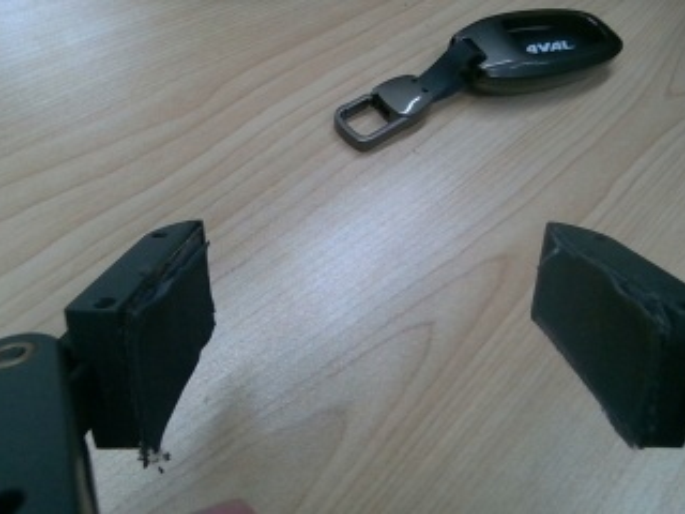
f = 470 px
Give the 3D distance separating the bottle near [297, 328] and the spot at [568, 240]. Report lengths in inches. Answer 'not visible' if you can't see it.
not visible
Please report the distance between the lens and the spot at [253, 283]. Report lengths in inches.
5.8 inches.
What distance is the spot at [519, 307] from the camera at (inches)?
6.1 inches.
